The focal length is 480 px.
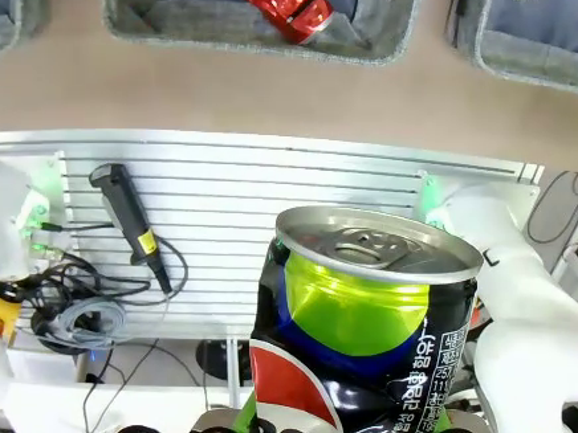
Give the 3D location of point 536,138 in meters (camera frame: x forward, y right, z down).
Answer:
(0.602, 0.340, -0.115)

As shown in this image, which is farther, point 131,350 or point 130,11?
point 131,350

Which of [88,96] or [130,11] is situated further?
[88,96]

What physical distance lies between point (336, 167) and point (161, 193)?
25.5 centimetres

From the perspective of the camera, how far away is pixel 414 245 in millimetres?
125

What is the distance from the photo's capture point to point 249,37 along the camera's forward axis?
1.435 feet

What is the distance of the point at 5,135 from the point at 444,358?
2.062 ft

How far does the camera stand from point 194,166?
65.0 cm

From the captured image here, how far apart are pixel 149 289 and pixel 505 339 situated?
526 mm

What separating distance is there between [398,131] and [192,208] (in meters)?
0.306

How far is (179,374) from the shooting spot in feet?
2.640

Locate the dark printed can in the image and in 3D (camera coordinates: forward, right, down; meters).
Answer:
(359, 388), at (0.110, 0.017, 0.042)

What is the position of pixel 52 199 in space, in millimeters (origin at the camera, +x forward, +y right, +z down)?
(608, -325, -29)

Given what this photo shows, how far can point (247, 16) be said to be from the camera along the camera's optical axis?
0.449 m

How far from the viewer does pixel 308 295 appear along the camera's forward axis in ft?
0.369

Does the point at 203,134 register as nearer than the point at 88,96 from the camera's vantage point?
No

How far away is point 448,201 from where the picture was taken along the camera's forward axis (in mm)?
741

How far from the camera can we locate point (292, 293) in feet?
0.379
